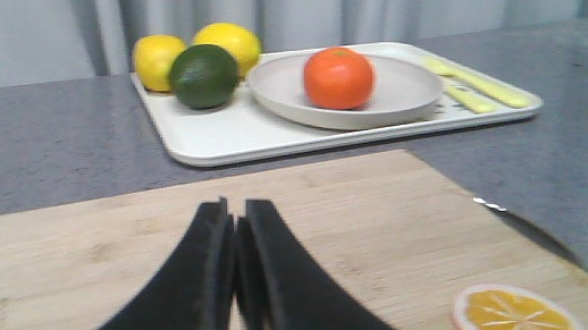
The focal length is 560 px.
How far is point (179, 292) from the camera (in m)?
0.08
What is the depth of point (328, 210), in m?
0.37
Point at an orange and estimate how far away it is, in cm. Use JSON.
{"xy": [338, 75], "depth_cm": 53.2}
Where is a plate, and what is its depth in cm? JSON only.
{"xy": [409, 90], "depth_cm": 61.0}
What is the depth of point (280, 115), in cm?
53.3
